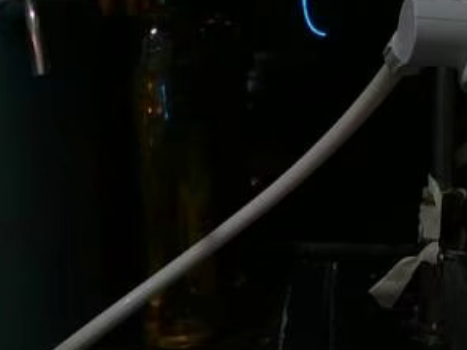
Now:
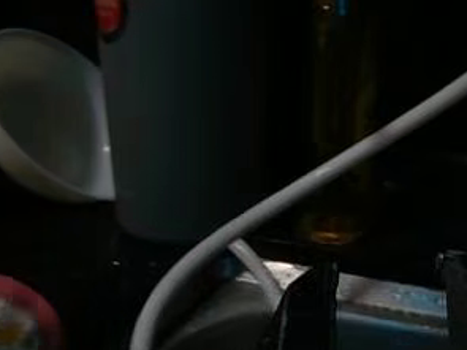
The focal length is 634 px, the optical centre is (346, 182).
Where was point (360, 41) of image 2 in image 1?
[186, 148]
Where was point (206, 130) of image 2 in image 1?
[34, 249]
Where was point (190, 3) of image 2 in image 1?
[5, 126]
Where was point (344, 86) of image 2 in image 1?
[174, 192]
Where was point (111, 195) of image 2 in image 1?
out of view
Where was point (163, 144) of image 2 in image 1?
out of view
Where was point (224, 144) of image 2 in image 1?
[54, 261]
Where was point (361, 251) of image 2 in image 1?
out of view
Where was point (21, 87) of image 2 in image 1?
out of view
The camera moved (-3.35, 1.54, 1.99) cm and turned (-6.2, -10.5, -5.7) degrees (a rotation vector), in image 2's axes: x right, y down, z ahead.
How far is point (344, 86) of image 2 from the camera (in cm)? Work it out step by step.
In image 1: (174, 192)
Lens distortion: small
With the camera's turn undone = (174, 192) rotated by (6.2, 10.5, 5.7) degrees = (297, 113)
Shift in x = 297 - 344 = -47 px
Pixels from centre = 297 - 346 = -49 px
Depth = (focal length · move right - pixels from centre · move ahead) / shift = (634 · (-3.35) - (-49) · 1.99) / (-47) = (-2123.9 - (-97.51)) / (-47) = -2026.39 / (-47) = 43.1 cm
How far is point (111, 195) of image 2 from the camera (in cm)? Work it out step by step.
In image 1: out of view, so can't triangulate
Depth by eye ≈ 50.0 cm
